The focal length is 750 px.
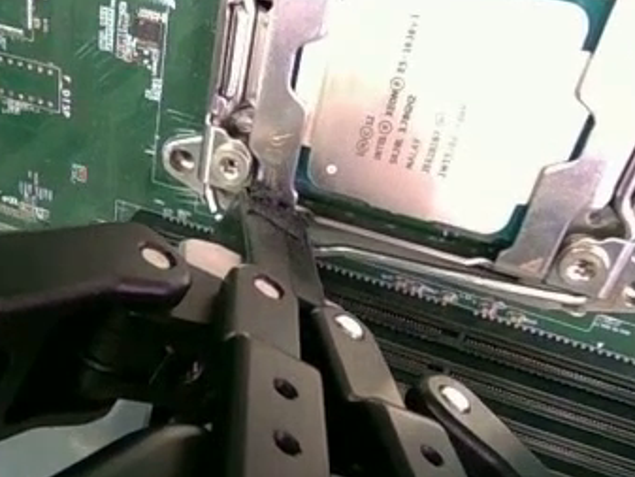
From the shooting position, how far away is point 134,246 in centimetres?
11.3

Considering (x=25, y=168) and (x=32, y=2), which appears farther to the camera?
(x=25, y=168)

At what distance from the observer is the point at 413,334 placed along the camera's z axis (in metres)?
0.167

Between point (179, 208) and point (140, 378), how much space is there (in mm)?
66

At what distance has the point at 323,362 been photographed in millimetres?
118

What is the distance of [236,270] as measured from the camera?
0.123 meters

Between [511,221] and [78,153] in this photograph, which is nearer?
[511,221]

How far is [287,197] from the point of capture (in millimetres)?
152

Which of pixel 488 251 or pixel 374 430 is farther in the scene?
pixel 488 251

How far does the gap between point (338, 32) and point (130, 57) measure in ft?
0.151

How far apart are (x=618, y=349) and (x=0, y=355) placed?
0.403 feet

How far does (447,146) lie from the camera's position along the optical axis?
0.138 m

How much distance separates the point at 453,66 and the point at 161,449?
3.20 inches

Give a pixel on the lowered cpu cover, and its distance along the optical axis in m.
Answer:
[626, 112], 0.130 m

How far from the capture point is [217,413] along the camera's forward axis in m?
0.093

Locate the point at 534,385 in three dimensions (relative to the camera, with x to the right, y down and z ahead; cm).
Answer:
(4.5, 3.1, 16.5)

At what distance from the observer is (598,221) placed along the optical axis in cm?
14.2

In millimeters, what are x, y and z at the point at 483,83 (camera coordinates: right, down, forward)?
(27, -26, 131)
